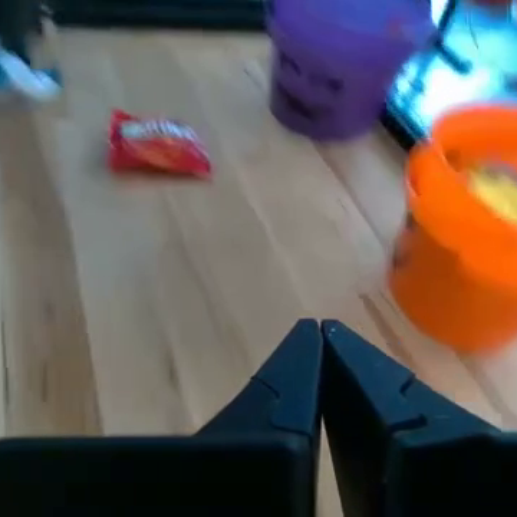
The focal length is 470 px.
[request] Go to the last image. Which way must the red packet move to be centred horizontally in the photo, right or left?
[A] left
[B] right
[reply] [B] right
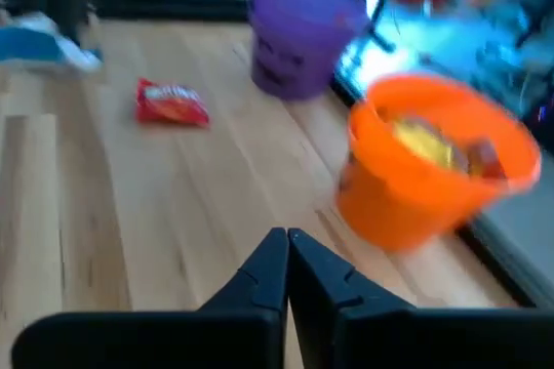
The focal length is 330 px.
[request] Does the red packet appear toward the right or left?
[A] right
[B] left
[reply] [B] left
